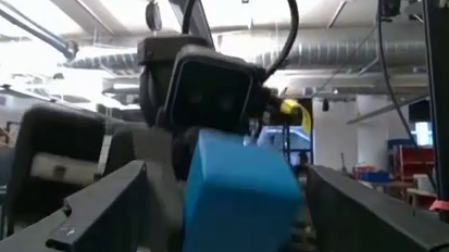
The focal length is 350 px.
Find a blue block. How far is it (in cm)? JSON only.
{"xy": [245, 198], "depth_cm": 9.8}
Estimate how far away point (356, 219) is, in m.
0.082
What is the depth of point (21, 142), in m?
0.177
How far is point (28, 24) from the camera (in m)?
3.934
